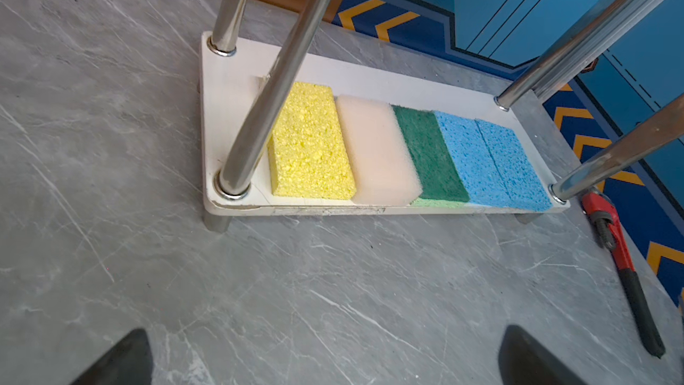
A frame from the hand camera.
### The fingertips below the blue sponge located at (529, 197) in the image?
Yes

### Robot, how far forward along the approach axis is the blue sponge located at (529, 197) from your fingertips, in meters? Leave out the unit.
0.30

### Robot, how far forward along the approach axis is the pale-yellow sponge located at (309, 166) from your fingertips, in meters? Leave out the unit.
0.21

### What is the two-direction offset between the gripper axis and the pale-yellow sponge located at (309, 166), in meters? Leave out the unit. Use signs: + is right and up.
(-0.02, -0.07)

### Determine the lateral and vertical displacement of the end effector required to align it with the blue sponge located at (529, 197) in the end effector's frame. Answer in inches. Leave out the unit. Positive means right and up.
(+10, -7)

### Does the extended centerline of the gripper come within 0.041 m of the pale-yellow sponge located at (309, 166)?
No

